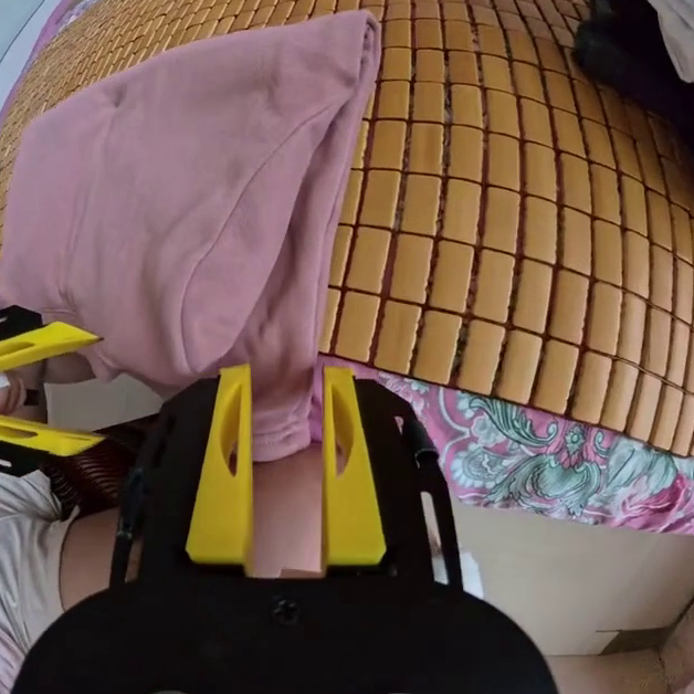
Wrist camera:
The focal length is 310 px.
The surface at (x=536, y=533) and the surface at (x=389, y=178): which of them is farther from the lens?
surface at (x=536, y=533)
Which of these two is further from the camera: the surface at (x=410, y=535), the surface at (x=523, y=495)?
surface at (x=523, y=495)
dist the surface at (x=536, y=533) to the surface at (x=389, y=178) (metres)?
0.901
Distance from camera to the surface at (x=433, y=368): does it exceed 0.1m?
Yes
